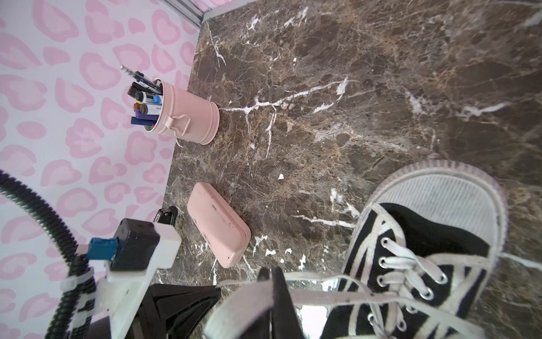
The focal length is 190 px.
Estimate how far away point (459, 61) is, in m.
0.180
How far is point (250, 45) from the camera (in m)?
0.370
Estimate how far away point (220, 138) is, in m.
0.400
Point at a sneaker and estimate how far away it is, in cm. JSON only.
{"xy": [428, 238], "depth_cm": 15.4}
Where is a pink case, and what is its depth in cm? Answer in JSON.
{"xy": [223, 227], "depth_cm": 32.1}
